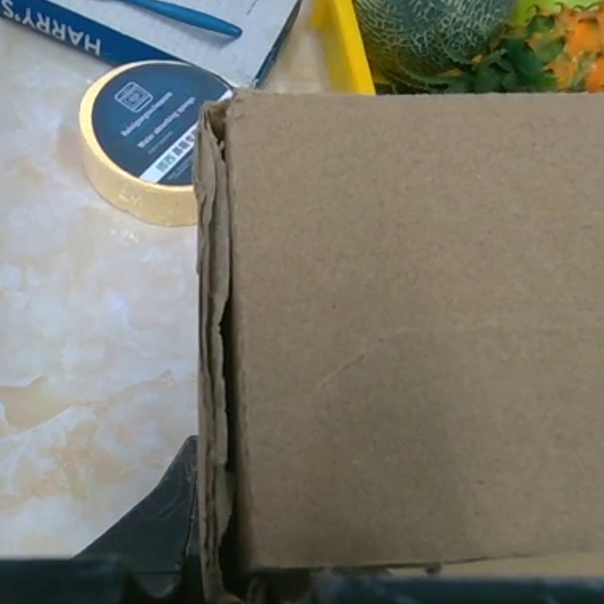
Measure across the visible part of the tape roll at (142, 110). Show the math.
Actual span ≈ 10.0 cm
Edges: (125, 208), (165, 61)
Apparent span = sqrt((165 - 125)^2 + (208 - 61)^2) = 152 px
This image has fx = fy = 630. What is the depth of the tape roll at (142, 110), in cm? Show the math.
Distance from the camera = focal length * actual span / apparent span = 630 * 10.0 / 152 = 41.4 cm
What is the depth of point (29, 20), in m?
0.428
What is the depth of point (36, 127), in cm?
41.4
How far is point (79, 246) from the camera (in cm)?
38.8
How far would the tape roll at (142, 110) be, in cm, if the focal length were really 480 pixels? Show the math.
Distance from the camera = focal length * actual span / apparent span = 480 * 10.0 / 152 = 31.6 cm
